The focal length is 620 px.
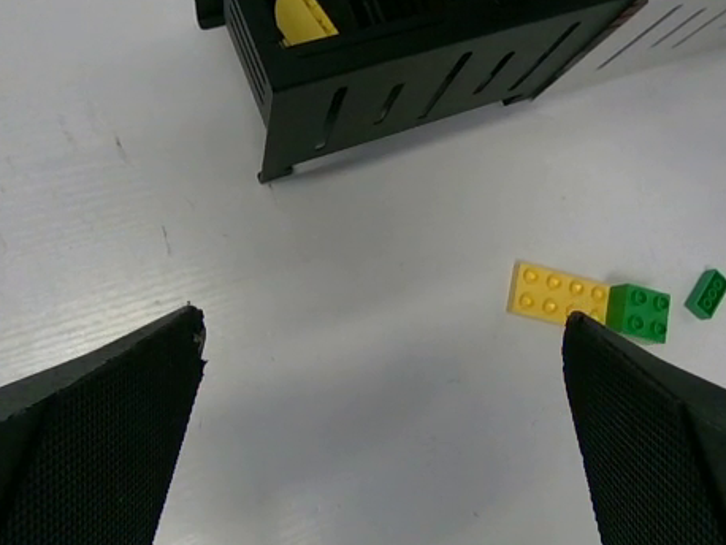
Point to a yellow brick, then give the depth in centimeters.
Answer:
(557,292), 38.4 centimeters

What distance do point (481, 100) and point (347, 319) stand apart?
0.498ft

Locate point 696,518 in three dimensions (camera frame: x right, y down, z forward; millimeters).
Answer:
(43, 32, 78)

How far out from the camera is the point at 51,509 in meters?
0.091

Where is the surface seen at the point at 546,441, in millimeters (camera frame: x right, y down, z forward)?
(112, 103, 377)

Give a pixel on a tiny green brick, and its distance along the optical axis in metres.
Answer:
[707,293], 0.404 metres

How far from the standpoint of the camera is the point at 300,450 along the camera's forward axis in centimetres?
34.9

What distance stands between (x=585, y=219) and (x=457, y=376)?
0.451 ft

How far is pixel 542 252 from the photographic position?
1.292ft

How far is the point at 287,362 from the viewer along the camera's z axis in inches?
13.94

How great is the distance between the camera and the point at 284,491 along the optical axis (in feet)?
1.130

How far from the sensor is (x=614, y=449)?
0.359 ft

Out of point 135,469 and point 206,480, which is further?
point 206,480

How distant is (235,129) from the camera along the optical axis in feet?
1.202

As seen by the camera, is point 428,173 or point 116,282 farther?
point 428,173

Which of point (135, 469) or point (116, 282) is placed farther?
point (116, 282)

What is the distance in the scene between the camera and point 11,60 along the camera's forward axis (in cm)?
34.7

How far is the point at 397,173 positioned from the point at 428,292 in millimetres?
76

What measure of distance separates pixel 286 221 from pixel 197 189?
5.3 centimetres
